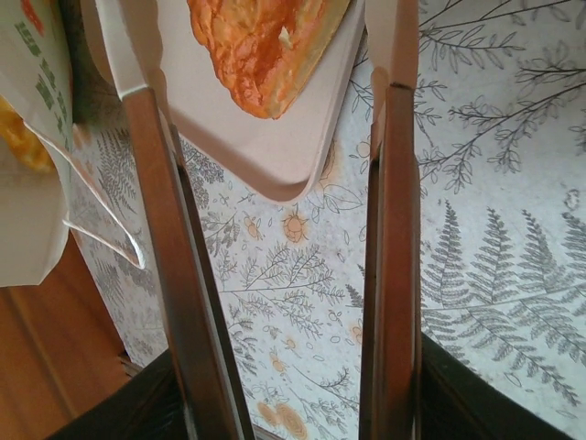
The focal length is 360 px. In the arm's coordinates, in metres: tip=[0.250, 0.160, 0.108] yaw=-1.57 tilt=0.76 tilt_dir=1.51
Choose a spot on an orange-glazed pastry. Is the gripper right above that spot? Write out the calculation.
Orange-glazed pastry: at (261, 41)
Going straight down, the gripper lands at: (450, 225)
Gap right in the picture ~ -0.079 m
Gap up in the picture ~ 0.077 m
Picture right, in the arm's axes = (cos(yaw), sin(yaw)) = (cos(-1.57), sin(-1.57)) = (0.001, -1.000)
Picture up, in the arm's axes = (-sin(yaw), cos(yaw)) = (1.000, 0.001)
Move = gap right * picture right + gap up * picture up = -0.079 * (0.001, -1.000) + 0.077 * (1.000, 0.001) = (0.077, 0.079) m
Goal = tip + move = (0.250, 0.160) + (0.077, 0.079) = (0.327, 0.239) m
Length of the move = sqrt(0.077**2 + 0.079**2) = 0.110 m
Lined up (within 0.02 m)? 0.110 >= 0.02, so no
